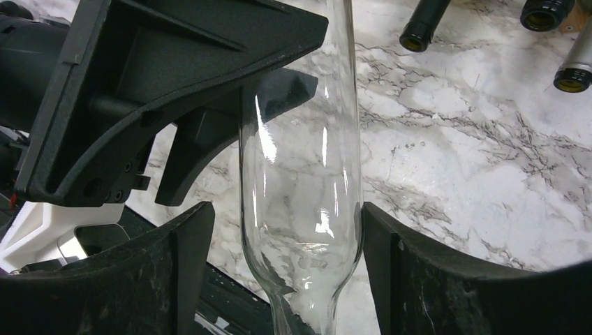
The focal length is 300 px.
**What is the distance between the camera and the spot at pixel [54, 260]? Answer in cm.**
13.8 centimetres

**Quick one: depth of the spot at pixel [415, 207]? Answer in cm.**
37.0 centimetres

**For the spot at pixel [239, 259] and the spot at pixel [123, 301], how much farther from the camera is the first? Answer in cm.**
32.2 centimetres

